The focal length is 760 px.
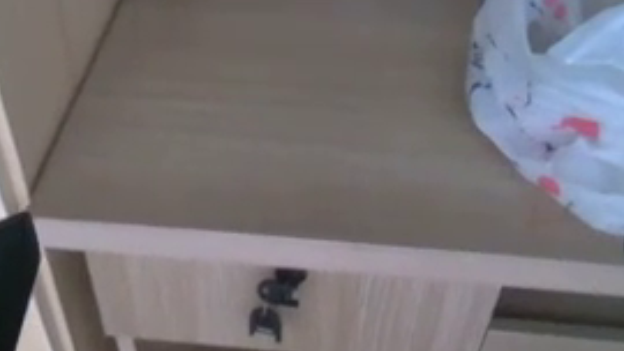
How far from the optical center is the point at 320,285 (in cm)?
50.0

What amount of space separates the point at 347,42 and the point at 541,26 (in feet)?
0.465

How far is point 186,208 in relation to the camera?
47.3cm

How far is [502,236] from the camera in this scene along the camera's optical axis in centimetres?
47.4

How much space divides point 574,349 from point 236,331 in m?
0.239

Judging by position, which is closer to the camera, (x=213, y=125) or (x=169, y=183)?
(x=169, y=183)

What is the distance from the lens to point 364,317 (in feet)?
1.718

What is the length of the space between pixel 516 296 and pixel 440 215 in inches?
3.56

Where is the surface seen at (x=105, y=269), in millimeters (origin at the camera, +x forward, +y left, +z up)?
(502, 138, -64)

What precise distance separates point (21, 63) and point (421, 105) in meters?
0.273

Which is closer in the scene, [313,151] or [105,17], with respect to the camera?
[313,151]

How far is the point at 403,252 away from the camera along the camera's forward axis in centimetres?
46.4

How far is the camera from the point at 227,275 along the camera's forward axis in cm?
49.7

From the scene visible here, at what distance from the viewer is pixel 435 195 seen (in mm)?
496

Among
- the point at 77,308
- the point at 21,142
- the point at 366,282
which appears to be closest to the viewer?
the point at 21,142

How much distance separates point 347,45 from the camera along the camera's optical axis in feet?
1.996

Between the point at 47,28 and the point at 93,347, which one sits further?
the point at 93,347

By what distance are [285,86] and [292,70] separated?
2.0 centimetres

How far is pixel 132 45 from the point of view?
593mm

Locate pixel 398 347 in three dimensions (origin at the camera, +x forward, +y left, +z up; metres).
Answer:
(0.546, -0.063, -0.125)

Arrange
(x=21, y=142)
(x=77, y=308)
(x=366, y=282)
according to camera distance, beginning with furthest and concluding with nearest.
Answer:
(x=77, y=308) → (x=366, y=282) → (x=21, y=142)

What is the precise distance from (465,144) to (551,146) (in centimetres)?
7.1

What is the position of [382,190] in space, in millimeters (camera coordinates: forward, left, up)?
(496, -45, -11)
